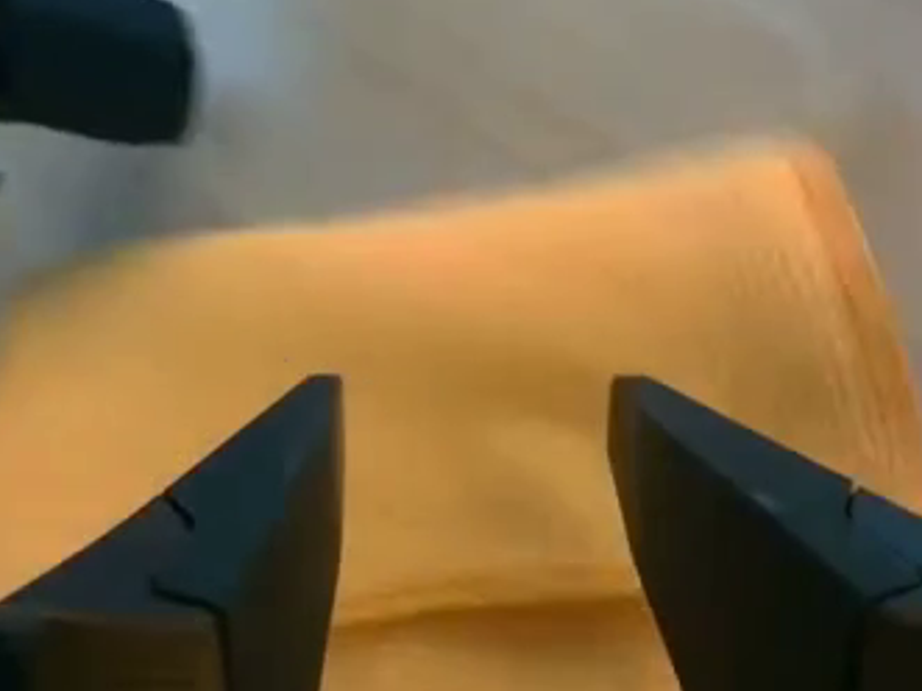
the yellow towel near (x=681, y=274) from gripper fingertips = 4.8 centimeters
